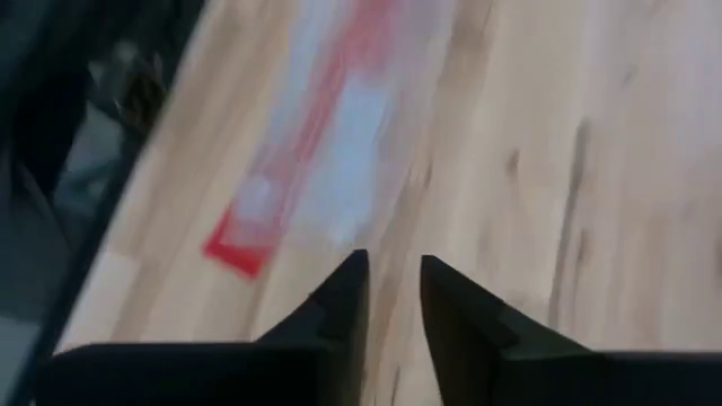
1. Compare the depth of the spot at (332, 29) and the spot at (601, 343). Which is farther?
spot at (332, 29)
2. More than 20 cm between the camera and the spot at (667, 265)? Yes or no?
yes
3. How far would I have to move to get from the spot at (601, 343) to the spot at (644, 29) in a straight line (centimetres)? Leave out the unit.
29.4
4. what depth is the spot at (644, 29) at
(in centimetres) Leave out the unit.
34.4
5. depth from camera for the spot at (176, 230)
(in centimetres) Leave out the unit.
30.0
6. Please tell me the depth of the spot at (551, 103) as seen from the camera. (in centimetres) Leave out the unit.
32.7
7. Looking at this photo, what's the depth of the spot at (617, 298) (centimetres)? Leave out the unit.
28.9
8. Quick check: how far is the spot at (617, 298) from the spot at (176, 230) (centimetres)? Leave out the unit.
36.3
